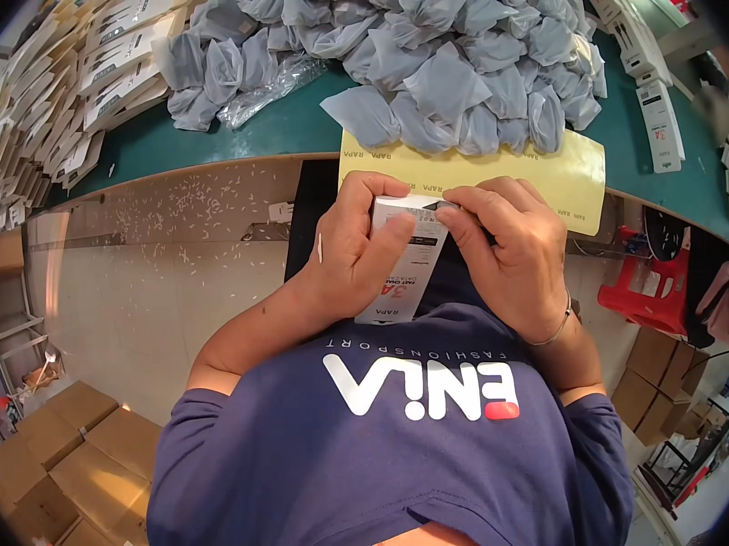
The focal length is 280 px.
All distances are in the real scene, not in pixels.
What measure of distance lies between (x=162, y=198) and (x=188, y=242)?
28.2 cm

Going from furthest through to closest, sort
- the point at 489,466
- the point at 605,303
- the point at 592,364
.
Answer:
1. the point at 605,303
2. the point at 592,364
3. the point at 489,466

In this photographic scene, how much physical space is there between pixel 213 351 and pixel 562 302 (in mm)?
355

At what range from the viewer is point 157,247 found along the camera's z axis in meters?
1.075

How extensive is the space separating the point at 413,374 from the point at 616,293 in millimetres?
1406

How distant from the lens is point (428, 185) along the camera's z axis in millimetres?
263

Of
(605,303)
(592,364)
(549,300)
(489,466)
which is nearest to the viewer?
(489,466)

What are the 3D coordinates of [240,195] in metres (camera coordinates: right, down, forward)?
(-0.488, -0.308, 1.007)

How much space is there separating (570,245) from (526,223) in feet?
3.854

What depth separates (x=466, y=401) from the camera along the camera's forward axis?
17.4 cm

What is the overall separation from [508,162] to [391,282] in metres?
0.175

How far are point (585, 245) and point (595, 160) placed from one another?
40.26 inches

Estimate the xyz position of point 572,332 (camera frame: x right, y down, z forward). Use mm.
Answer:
(187, 53, 199)

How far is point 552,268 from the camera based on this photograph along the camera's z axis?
0.167 m

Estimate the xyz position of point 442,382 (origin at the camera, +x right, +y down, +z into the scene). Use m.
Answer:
(0.055, 0.078, 0.185)

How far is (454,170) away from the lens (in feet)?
0.839

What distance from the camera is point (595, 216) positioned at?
25.4cm

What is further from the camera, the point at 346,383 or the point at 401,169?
the point at 401,169

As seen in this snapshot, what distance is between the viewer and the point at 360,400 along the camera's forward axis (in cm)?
17.3

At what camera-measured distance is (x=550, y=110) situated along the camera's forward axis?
8.08 inches

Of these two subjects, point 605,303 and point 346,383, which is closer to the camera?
point 346,383

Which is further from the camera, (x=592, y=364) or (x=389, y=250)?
(x=592, y=364)

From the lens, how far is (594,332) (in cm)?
105.3
